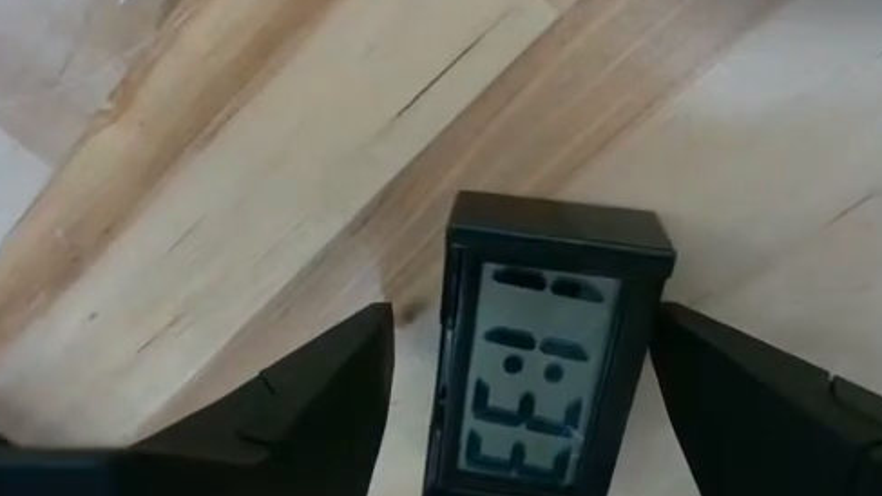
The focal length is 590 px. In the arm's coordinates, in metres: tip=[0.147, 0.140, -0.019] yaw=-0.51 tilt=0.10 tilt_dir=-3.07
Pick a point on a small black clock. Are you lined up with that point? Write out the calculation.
Small black clock: at (547, 364)
Going straight down, the gripper lands at: (530, 323)
Error right in the image ≈ 0.002 m
Error up in the image ≈ 0.005 m (as if seen from straight overhead; perspective puts the point's pixel below the landing spot)
Image right, in the arm's axes = (cos(yaw), sin(yaw)) = (cos(-0.51), sin(-0.51)) = (0.873, -0.488)
Image up, in the arm's axes = (-sin(yaw), cos(yaw)) = (0.488, 0.873)
Move = error right * image right + error up * image up = 0.002 * (0.873, -0.488) + 0.005 * (0.488, 0.873) = (0.004, 0.003) m
New position = tip + move = (0.147, 0.140) + (0.004, 0.003) = (0.151, 0.143) m
Length of the move = sqrt(0.004^2 + 0.003^2) = 0.005 m
Lined up (within 0.02 m)? 0.005 < 0.02, so yes
